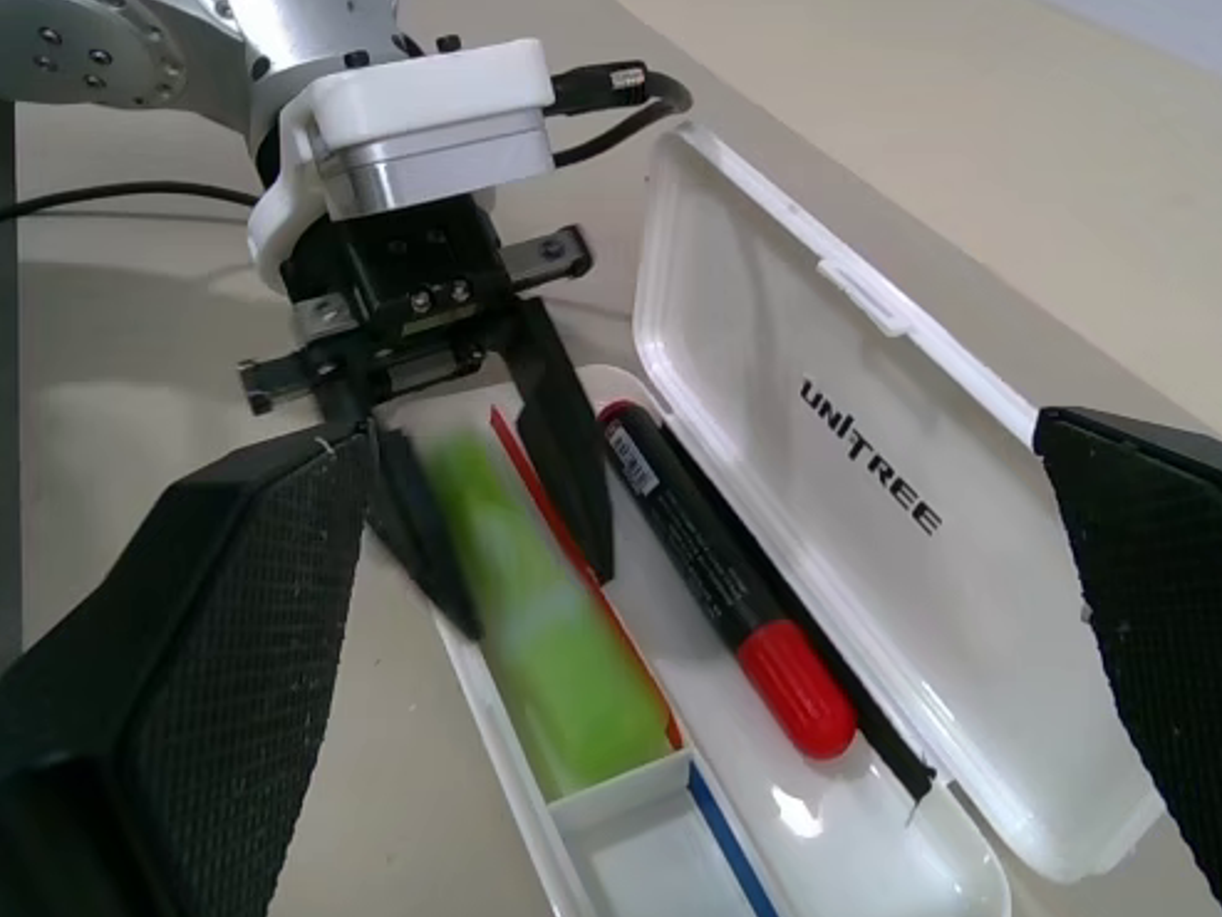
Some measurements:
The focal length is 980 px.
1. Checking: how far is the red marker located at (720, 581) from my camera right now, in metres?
The camera is 0.259 metres from the red marker located at (720, 581).
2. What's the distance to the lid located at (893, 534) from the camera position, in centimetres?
Approximately 23.7 centimetres.
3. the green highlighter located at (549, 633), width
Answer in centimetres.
The green highlighter located at (549, 633): about 3.1 centimetres.
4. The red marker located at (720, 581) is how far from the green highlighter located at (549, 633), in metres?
It's about 0.047 metres.
